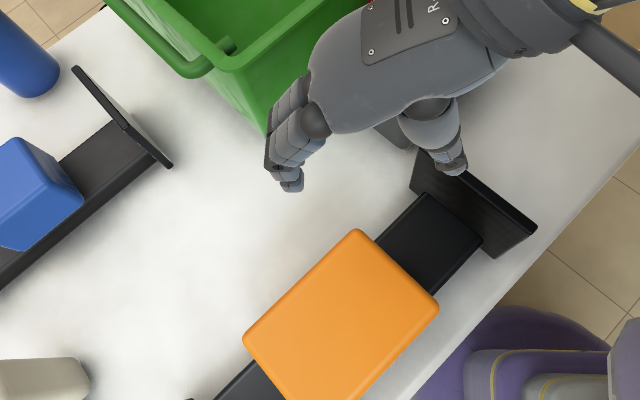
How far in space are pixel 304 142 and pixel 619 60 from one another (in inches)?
4.77

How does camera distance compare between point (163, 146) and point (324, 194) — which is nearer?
point (324, 194)

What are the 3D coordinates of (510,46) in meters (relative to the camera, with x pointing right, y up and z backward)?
(0.065, 0.053, -0.131)

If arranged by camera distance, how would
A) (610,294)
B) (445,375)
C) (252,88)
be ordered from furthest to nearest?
(610,294), (445,375), (252,88)

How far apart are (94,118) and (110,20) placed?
0.181 metres

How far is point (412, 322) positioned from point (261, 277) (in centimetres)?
18.5

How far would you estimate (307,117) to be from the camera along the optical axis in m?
0.177

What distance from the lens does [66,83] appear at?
56.2 cm

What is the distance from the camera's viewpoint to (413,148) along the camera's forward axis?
456 millimetres

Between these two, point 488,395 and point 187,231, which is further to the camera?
point 488,395

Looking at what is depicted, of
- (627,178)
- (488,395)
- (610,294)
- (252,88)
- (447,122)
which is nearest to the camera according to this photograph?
(447,122)

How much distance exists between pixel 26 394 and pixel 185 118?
13.41 inches

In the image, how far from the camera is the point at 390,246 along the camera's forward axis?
0.387 meters

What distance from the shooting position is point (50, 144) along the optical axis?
1.724 feet

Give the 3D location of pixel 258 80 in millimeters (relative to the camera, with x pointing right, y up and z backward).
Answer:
(-62, 120, -382)

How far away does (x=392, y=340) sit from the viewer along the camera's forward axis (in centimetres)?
29.8

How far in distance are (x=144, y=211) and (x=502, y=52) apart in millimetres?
442

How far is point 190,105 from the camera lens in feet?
1.705

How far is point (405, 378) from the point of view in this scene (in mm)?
370

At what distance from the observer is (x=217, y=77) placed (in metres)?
0.432

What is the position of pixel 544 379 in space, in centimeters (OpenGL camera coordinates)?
(37.4, -29.9, -63.6)

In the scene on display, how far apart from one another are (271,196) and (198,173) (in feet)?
0.335

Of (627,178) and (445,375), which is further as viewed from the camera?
(627,178)
